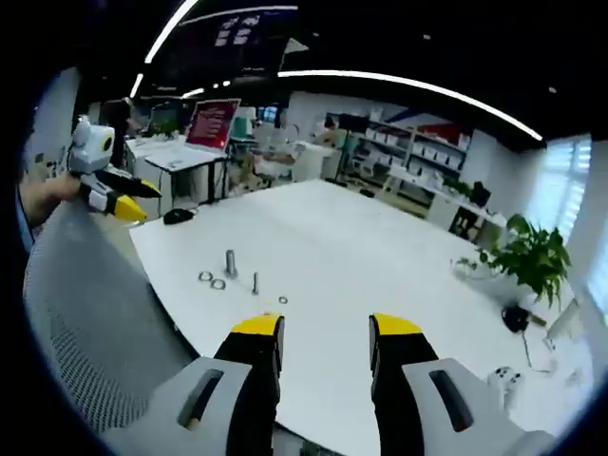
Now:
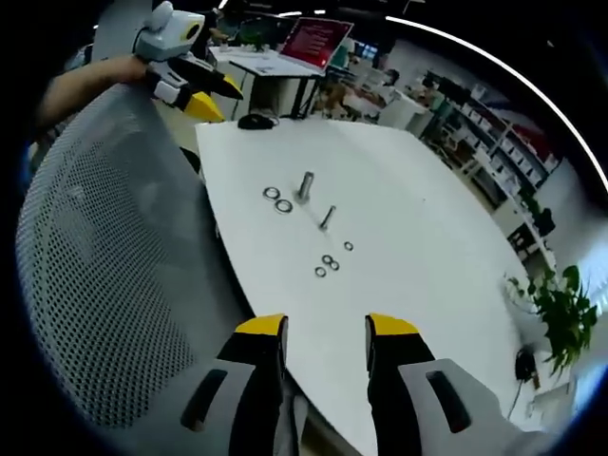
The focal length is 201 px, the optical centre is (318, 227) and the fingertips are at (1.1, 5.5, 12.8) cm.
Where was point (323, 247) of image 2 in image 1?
[261, 308]
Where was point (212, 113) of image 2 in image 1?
[139, 214]
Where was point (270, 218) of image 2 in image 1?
[209, 296]
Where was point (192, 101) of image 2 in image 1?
[118, 204]
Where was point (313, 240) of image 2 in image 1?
[250, 306]
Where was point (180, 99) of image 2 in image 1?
[110, 205]
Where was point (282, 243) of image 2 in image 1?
[226, 316]
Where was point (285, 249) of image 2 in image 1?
[229, 320]
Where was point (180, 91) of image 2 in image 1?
[108, 198]
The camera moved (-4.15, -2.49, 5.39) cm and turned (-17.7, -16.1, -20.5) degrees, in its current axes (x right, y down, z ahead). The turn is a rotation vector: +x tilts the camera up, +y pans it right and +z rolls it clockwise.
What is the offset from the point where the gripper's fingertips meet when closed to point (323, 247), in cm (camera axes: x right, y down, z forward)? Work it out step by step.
Match in image 1: (261, 308)
Lens distortion: too large to triangulate
Depth ≈ 36.0 cm
Right of the camera = (x − centre x) × depth / focal length = (323 − 318) × 36.0 / 201 = 0.9 cm
Down from the camera = (y − centre y) × depth / focal length = (247 − 227) × 36.0 / 201 = 3.6 cm
From the fingertips = (right, down, depth) − fingertips = (0.9, 3.6, 36.0) − (1.1, 5.5, 12.8) = (-0.2, -1.9, 23.2) cm
Would the fingertips close on that exact spot? no
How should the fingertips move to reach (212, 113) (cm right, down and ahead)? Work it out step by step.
Match in image 1: (139, 214)
Lens distortion: too large to triangulate
Depth ≈ 18.1 cm
Right of the camera ≈ -12.3 cm
Down from the camera ≈ -13.2 cm
From the fingertips = (right, down, depth) − fingertips = (-12.3, -13.2, 18.1) − (1.1, 5.5, 12.8) = (-13.4, -18.7, 5.3) cm
Would the fingertips close on that exact spot? no
